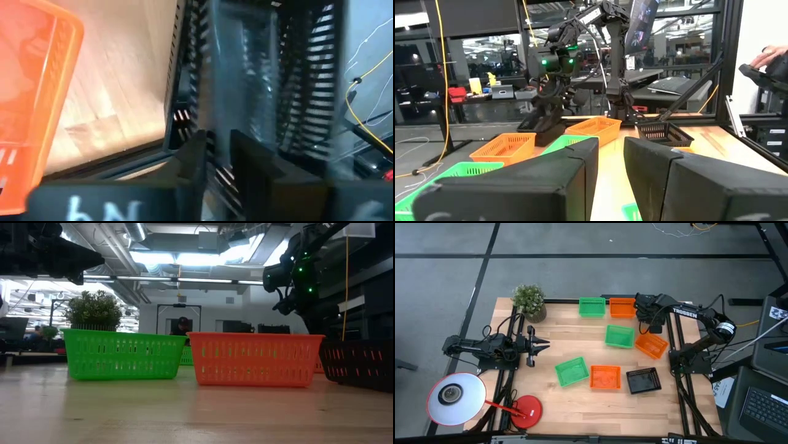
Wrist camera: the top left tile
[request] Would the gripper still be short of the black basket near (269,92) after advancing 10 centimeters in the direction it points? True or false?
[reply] false
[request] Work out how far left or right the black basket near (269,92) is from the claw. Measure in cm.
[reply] 4.9 centimeters to the right
